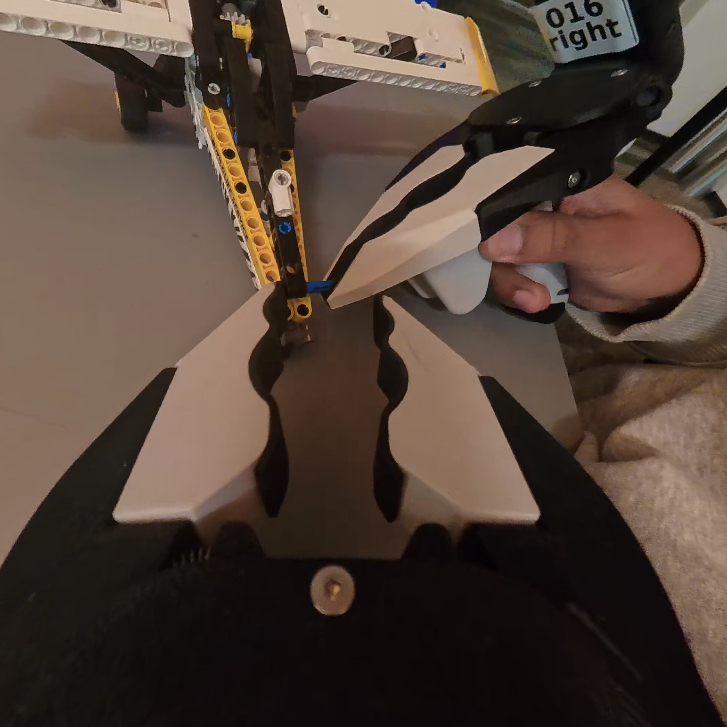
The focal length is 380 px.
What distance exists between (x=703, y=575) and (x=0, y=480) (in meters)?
0.264

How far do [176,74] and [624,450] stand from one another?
0.971 feet

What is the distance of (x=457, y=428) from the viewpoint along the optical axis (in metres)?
0.081

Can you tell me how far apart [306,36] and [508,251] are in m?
0.133

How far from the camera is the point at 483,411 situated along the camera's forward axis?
0.282 ft

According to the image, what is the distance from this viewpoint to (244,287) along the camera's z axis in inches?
7.61

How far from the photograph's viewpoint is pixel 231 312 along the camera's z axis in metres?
0.185

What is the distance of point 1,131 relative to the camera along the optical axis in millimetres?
180

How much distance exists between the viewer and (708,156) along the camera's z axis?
2353mm

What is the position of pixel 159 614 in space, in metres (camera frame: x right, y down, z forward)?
(-0.026, 0.031, 0.049)

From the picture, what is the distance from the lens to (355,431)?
0.182m

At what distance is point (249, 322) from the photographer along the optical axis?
110mm

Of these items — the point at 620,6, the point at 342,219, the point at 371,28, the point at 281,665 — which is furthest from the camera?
the point at 342,219

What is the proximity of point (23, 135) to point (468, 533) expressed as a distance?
0.912ft

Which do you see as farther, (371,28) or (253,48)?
(371,28)

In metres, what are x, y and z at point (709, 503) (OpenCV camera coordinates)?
(0.146, 0.058, 0.178)

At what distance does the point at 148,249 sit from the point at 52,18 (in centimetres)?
9.2

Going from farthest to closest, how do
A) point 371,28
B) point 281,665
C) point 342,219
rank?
point 342,219 > point 371,28 > point 281,665

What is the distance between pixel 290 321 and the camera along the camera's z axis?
0.522 feet

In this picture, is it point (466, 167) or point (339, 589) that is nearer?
point (339, 589)

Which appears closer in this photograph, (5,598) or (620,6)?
(5,598)

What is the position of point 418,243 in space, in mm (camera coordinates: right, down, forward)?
(20, -46, 142)

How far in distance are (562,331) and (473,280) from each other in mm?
149
